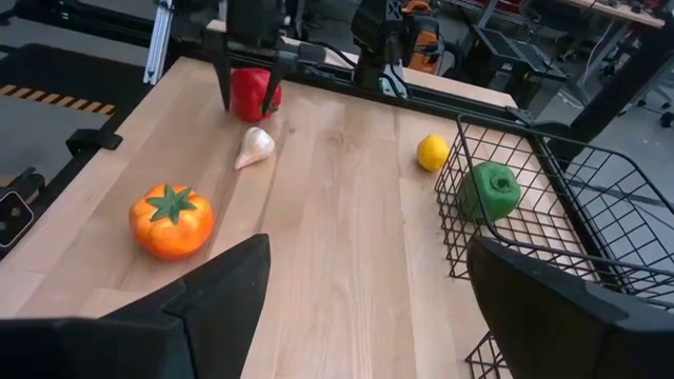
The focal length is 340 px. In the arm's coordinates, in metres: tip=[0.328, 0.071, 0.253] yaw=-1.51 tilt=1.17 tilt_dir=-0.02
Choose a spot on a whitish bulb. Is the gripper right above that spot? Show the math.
Whitish bulb: at (258, 141)
Going straight down, the gripper lands: below the picture
Gap right in the picture: about -0.086 m
Gap up in the picture: about 0.319 m
Picture right, in the arm's axes = (cos(yaw), sin(yaw)) = (cos(-1.51), sin(-1.51)) = (0.061, -0.998)
Picture up, in the arm's axes = (-sin(yaw), cos(yaw)) = (0.998, 0.061)
Move = gap right * picture right + gap up * picture up = -0.086 * (0.061, -0.998) + 0.319 * (0.998, 0.061) = (0.313, 0.105) m
Target = tip + move = (0.328, 0.071) + (0.313, 0.105) = (0.641, 0.176) m
Distance to move = sqrt(0.313^2 + 0.105^2) = 0.330 m
Lined up (within 0.02 m)? 0.330 >= 0.02, so no
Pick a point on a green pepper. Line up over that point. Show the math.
Green pepper: at (497, 185)
Going straight down, the gripper lands: below the picture
Gap right in the picture: about 0.246 m
Gap up in the picture: about 0.277 m
Picture right, in the arm's axes = (cos(yaw), sin(yaw)) = (cos(-1.51), sin(-1.51)) = (0.061, -0.998)
Picture up, in the arm's axes = (-sin(yaw), cos(yaw)) = (0.998, 0.061)
Move = gap right * picture right + gap up * picture up = 0.246 * (0.061, -0.998) + 0.277 * (0.998, 0.061) = (0.291, -0.229) m
Target = tip + move = (0.328, 0.071) + (0.291, -0.229) = (0.619, -0.158) m
Distance to move = sqrt(0.291^2 + (-0.229)^2) = 0.370 m
Already lined up (within 0.02 m)? 0.370 >= 0.02, so no
